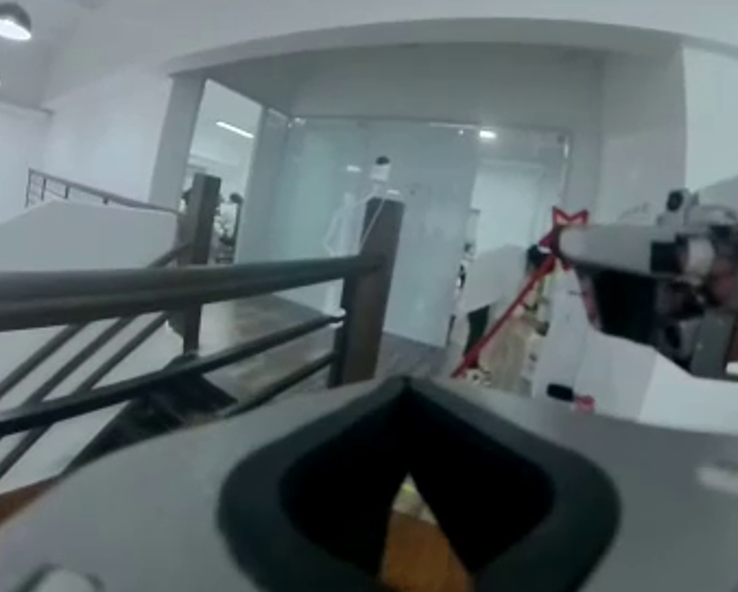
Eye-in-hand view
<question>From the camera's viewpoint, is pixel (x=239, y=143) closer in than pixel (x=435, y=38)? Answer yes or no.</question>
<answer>No.</answer>
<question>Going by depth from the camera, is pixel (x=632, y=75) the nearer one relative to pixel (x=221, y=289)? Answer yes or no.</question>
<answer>No.</answer>
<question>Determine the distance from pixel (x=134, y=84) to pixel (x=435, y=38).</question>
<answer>3.29 metres.</answer>
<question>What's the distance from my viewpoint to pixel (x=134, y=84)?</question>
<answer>2.65 metres.</answer>
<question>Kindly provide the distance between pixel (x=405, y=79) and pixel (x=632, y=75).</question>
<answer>2.44 metres.</answer>
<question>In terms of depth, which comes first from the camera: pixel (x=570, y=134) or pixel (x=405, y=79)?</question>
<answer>Pixel (x=570, y=134).</answer>
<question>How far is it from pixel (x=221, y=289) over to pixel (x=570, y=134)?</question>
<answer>3.53 metres.</answer>
